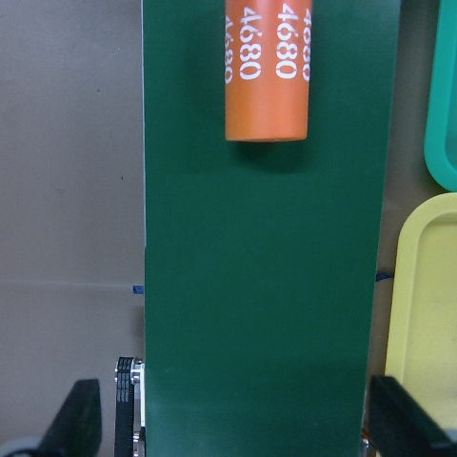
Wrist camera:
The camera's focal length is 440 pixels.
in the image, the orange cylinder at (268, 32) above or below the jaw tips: Above.
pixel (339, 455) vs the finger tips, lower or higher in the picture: Lower.
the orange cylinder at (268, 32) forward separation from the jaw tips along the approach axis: 7.1 cm.
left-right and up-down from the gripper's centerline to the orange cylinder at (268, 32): Right: 2.2 cm, then up: 15.0 cm.
